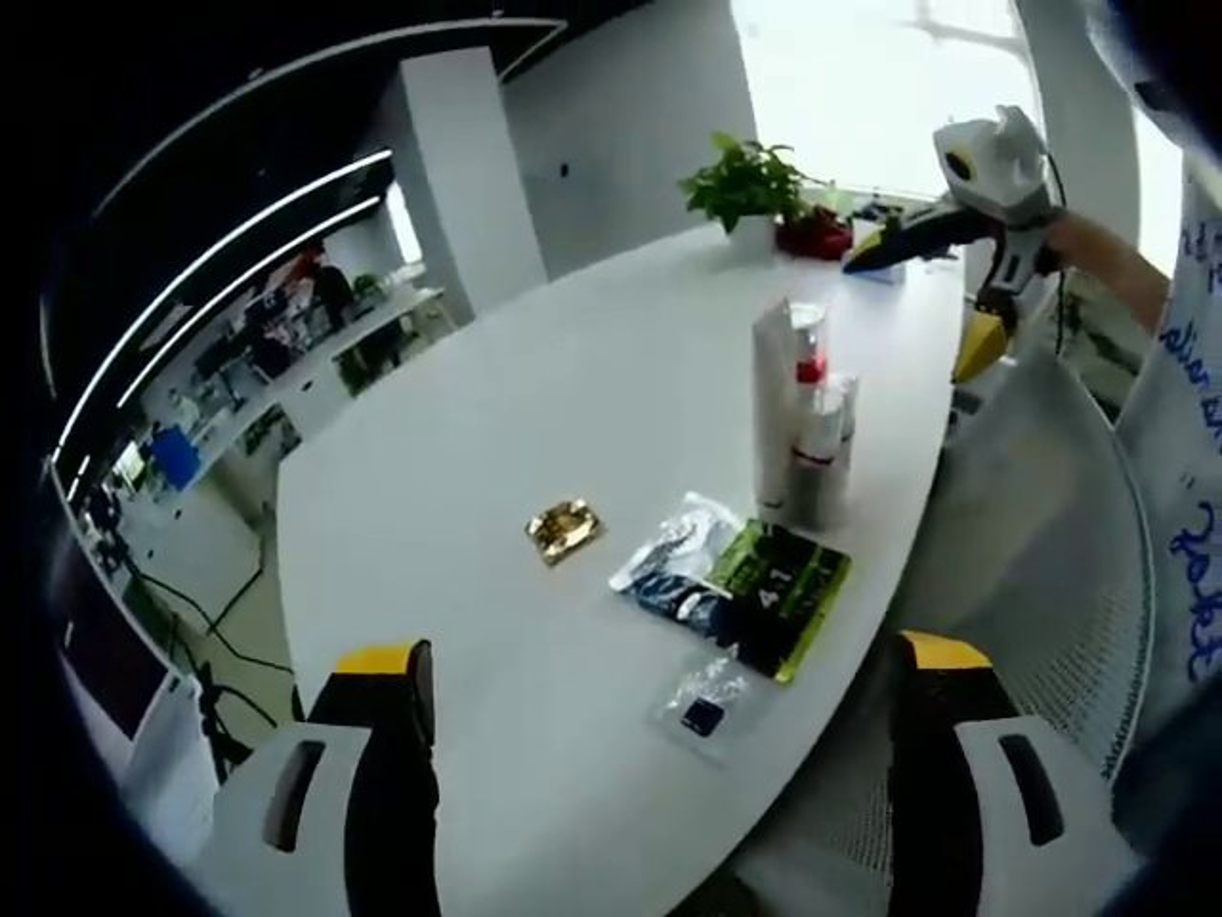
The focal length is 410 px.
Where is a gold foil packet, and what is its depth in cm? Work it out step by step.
Position in the image: (569, 524)
Opposite edges: (536, 546), (590, 510)
Size in pixels = √((590 − 536)² + (546 − 510)²) = 65 px
Physical size ≈ 6.3 cm
Distance from the camera = focal length × physical size / size in pixels = 410 × 6.3 / 65 = 39.7 cm
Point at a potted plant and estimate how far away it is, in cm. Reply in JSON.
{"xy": [749, 190], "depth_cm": 81.4}
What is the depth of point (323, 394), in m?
1.630
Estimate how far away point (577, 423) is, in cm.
50.7
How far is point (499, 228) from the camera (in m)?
2.292
